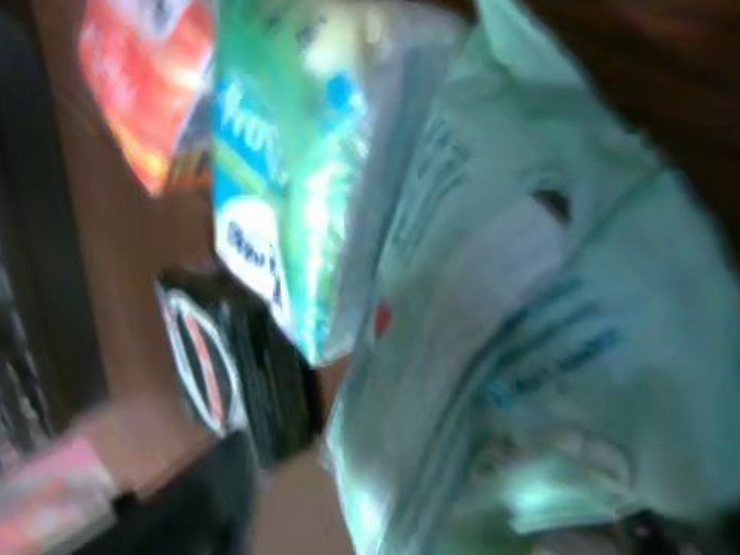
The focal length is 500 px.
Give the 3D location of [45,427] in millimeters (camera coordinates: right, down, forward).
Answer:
(-257, 120, 420)

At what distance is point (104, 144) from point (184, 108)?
170 millimetres

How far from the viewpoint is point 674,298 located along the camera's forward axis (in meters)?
0.05

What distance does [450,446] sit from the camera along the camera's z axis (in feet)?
0.23

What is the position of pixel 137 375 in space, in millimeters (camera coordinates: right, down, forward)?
(-159, 68, 360)

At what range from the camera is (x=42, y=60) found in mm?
310

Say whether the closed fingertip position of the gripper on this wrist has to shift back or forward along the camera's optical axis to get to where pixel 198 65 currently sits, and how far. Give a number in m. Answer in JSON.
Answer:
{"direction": "forward", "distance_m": 0.025}

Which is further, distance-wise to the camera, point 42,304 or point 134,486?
point 134,486

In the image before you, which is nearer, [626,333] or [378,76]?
[626,333]

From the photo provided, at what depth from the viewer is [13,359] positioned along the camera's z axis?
1.222ft

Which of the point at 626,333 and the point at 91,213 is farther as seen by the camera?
the point at 91,213

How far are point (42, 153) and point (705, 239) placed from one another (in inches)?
14.71

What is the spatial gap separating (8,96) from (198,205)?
0.18 meters

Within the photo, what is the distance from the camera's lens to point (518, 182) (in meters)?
0.06

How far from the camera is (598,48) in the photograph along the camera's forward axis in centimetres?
7.7

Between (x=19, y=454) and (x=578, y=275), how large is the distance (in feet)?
1.60

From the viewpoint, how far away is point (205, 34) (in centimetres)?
11.5

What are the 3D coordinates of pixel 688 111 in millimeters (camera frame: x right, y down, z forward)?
(48, -25, 70)

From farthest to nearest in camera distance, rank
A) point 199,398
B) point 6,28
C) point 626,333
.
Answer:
point 6,28 → point 199,398 → point 626,333

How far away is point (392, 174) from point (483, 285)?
3.1cm

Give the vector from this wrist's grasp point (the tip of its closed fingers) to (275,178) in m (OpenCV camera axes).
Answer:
(-0.027, -0.054, 0.007)

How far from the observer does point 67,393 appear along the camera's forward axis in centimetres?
42.0

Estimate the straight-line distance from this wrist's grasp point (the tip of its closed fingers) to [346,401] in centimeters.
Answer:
1.7

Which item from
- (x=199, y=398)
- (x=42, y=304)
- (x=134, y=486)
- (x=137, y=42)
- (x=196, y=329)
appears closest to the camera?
(x=137, y=42)

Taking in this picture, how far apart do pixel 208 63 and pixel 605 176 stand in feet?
0.32

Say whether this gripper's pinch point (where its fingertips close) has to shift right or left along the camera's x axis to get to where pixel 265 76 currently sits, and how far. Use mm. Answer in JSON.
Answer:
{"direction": "left", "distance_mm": 27}

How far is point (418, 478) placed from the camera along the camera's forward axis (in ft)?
0.25
